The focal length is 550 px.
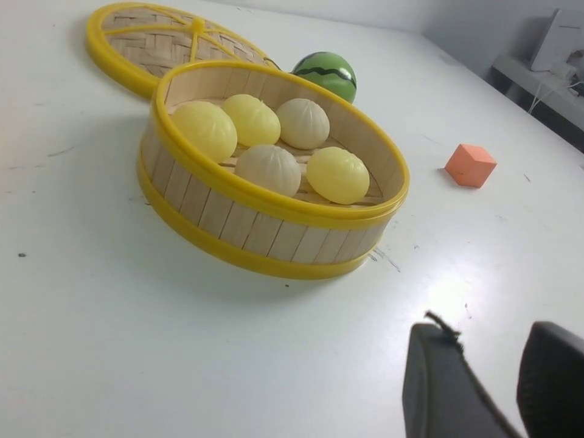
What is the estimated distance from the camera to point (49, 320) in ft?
1.004

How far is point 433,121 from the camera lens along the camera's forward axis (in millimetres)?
788

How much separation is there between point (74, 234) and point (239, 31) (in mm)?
511

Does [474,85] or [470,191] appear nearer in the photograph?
[470,191]

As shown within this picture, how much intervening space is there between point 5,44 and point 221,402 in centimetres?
41.1

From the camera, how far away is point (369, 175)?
0.513 metres

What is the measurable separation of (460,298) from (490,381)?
82mm

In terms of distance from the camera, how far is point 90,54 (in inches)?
21.80

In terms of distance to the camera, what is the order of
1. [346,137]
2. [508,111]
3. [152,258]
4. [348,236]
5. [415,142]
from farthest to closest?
[508,111] → [415,142] → [346,137] → [348,236] → [152,258]

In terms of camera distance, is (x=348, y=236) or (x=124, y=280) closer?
(x=124, y=280)

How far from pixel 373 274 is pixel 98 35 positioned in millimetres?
362

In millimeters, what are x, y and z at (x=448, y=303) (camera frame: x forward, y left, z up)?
(461, -129, -71)

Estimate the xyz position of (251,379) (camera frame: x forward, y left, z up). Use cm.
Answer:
(32.6, 2.4, -9.6)

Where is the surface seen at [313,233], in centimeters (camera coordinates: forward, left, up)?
(38.6, -1.5, -1.1)

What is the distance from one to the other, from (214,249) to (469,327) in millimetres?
215

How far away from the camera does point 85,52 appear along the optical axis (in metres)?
0.563

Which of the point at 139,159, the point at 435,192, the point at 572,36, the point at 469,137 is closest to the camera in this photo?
the point at 139,159

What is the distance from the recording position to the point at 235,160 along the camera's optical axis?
1.477 feet

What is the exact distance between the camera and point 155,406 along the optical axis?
0.290m

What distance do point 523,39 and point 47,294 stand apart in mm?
1317

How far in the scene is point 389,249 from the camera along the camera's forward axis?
1.604 ft

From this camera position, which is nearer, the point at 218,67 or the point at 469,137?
the point at 218,67

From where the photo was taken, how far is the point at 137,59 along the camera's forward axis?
54.5cm
